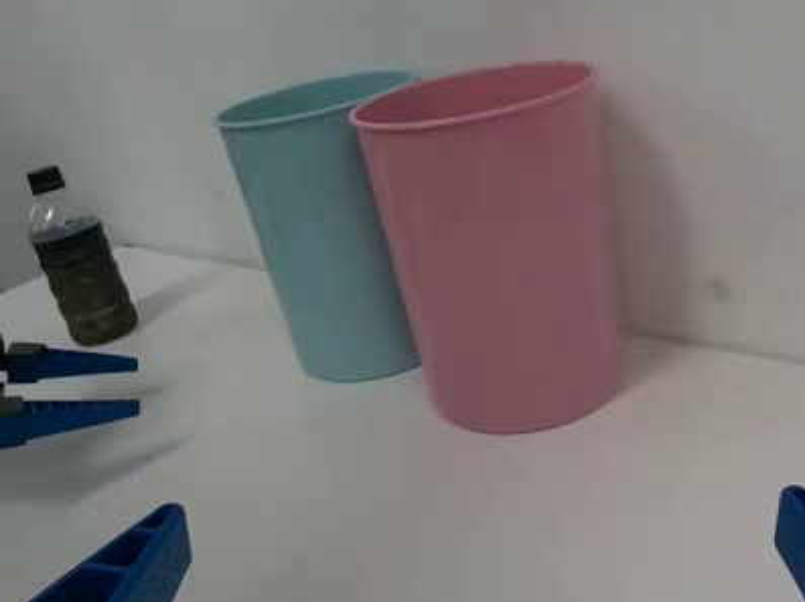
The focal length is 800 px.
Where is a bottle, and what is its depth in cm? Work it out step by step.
Location: (84, 266)
Edge pixels: (40, 169), (109, 341)
Span in pixels = √((109 − 40)² + (341 − 169)²) = 185 px
Actual span ≈ 18.4 cm
Distance = focal length × actual span / span in pixels = 800 × 18.4 / 185 = 79.6 cm
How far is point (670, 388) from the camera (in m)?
0.565
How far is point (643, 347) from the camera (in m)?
0.629
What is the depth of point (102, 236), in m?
0.811
